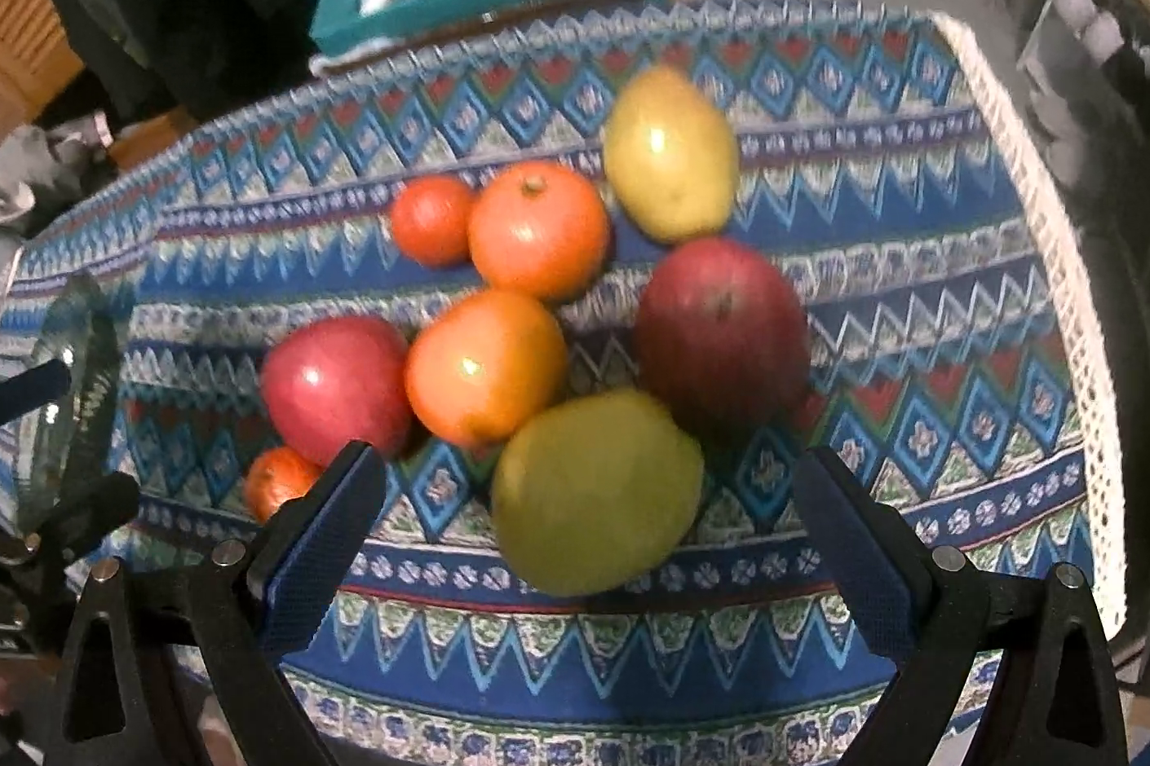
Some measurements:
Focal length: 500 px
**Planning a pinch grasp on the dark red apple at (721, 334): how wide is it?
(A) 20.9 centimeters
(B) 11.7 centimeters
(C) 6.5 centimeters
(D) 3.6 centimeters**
C

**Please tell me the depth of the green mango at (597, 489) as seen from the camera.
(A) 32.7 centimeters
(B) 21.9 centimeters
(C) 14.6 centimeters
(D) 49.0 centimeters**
C

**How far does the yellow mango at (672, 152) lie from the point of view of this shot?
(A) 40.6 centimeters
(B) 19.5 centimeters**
B

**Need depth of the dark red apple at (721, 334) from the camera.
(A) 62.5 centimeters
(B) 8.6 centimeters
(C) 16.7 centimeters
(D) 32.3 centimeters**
C

